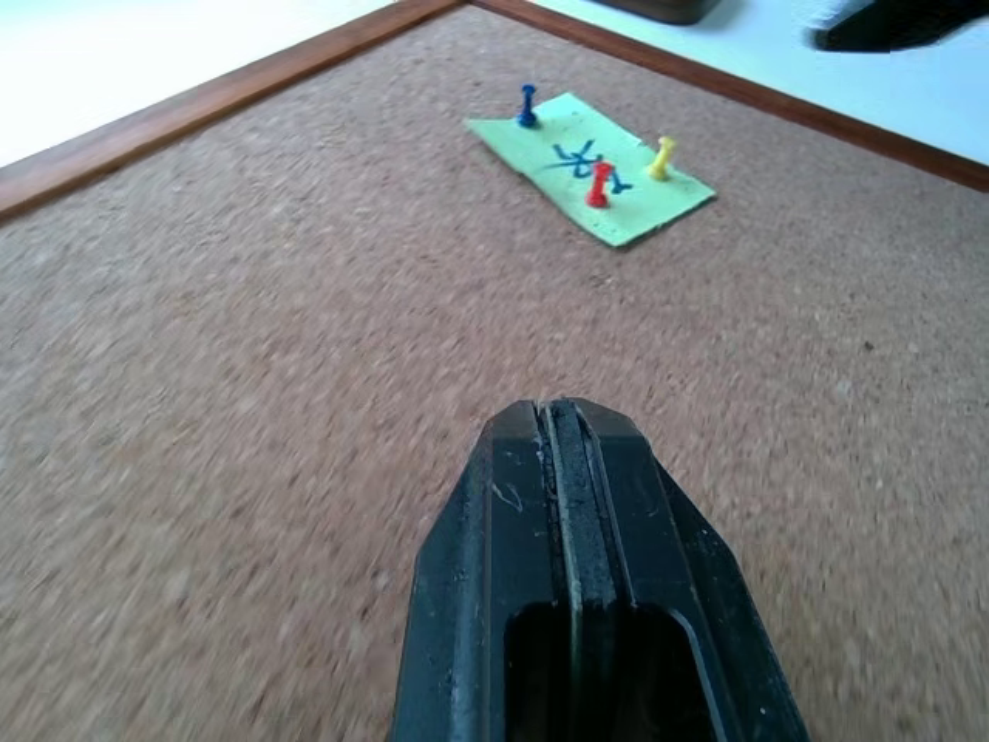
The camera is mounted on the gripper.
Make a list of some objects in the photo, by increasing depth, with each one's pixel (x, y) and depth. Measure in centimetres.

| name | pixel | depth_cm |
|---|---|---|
| cork board | [249, 367] | 13.8 |
| red push pin | [595, 197] | 19.2 |
| yellow push pin | [657, 170] | 20.7 |
| green paper note | [557, 155] | 20.9 |

